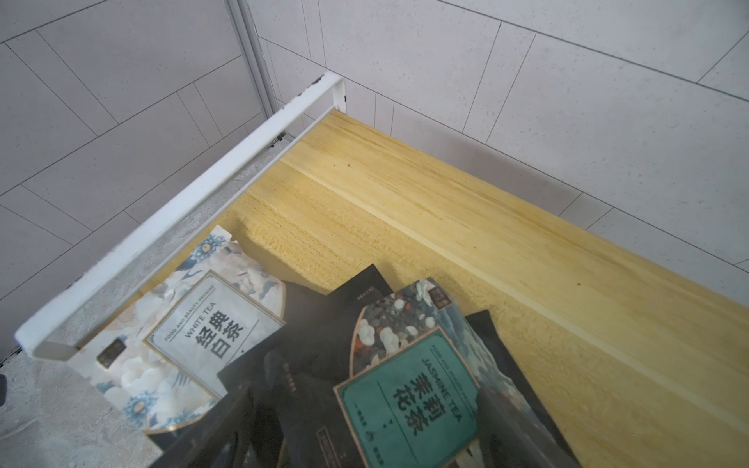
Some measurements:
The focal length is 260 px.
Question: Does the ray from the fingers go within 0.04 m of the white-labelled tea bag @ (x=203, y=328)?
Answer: no

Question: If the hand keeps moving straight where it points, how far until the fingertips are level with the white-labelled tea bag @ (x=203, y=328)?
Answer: 26 mm

